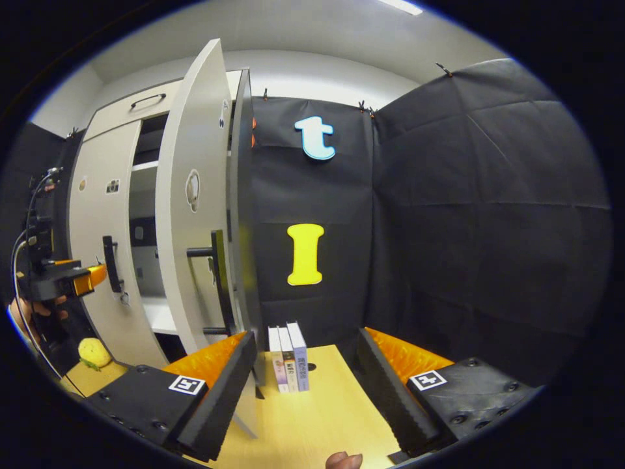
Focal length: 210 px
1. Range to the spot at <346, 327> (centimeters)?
98.9
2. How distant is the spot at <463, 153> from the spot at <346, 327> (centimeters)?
103.4
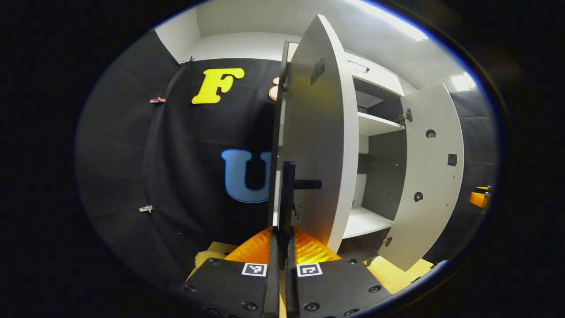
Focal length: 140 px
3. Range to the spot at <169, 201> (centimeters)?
31.4
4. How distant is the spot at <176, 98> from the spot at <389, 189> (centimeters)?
61.4
